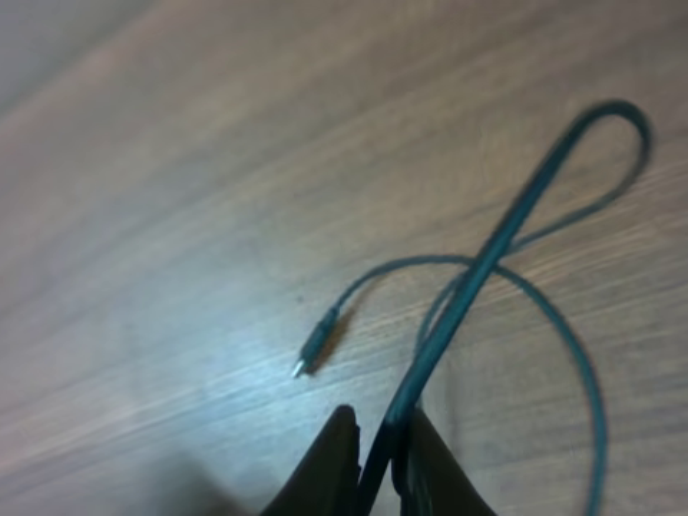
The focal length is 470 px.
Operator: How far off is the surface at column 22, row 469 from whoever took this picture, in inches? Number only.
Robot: 15.7
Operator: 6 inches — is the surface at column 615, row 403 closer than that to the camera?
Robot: no
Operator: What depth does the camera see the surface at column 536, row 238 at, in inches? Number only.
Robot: 9.8
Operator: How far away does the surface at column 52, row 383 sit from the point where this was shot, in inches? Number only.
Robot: 16.0
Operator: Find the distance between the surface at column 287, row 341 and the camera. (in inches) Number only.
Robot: 12.2
